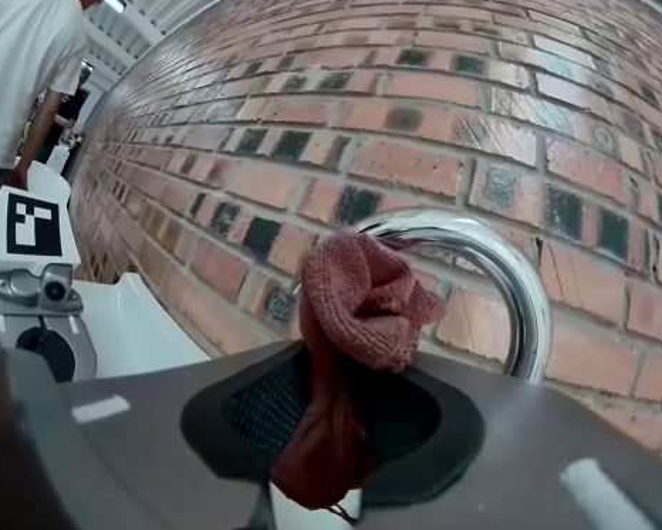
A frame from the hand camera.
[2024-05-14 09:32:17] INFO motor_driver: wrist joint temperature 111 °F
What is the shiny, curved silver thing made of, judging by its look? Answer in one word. Metal
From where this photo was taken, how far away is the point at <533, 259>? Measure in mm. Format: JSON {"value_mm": 146}
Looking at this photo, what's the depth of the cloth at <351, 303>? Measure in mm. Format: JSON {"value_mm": 79}
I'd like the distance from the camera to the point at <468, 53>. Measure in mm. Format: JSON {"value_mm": 178}
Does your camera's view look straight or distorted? It looks distorted, with the rows of bricks curving as they would through a wide-angle lens.
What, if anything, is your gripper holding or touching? A reddish knitted cloth
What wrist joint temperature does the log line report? The log line reports a wrist joint temperature of 111 °F.
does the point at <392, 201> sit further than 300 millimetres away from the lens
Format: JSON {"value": false}
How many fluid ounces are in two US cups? 16 fluid ounces
